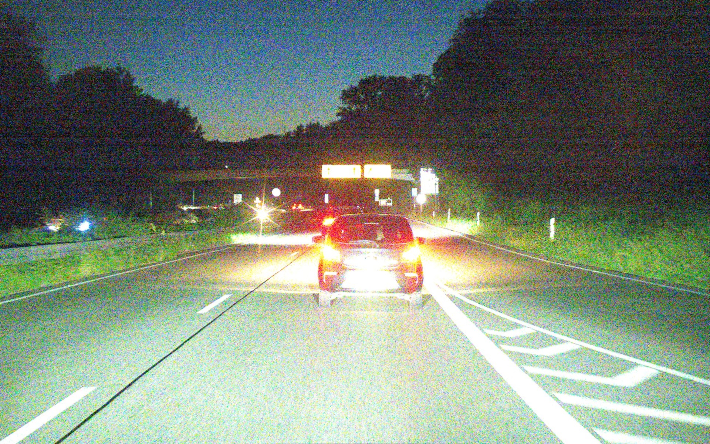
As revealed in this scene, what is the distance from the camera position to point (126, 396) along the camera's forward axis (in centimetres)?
1020

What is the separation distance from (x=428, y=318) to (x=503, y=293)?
5144 millimetres

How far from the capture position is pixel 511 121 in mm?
63818

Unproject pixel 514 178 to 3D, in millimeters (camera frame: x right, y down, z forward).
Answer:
(9953, -2394, 77883)

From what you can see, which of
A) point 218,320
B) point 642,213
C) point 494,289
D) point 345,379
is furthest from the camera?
point 642,213

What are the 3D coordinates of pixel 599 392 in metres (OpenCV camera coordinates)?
(2.14, 1.51, 10.99)

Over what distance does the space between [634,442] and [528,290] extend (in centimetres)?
1558

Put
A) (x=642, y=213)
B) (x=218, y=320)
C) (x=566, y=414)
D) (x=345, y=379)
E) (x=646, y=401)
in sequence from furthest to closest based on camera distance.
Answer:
(x=642, y=213)
(x=218, y=320)
(x=345, y=379)
(x=646, y=401)
(x=566, y=414)

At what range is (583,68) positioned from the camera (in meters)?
42.6

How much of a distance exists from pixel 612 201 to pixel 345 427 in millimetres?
40697

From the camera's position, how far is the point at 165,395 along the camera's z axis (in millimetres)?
10399

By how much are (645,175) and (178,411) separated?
32.8 m

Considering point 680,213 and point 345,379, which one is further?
point 680,213

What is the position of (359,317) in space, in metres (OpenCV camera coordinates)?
(0.09, 1.42, 18.24)

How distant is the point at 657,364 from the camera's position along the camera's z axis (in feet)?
42.9

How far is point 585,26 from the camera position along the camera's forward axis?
40.8 meters

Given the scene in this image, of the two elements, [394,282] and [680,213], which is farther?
[680,213]

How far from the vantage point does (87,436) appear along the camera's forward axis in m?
8.41

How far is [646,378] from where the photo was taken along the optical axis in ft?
39.2

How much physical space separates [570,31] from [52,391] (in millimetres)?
34414

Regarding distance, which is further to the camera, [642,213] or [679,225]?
[642,213]

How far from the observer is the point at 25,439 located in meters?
8.35

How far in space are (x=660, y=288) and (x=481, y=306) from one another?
5615mm
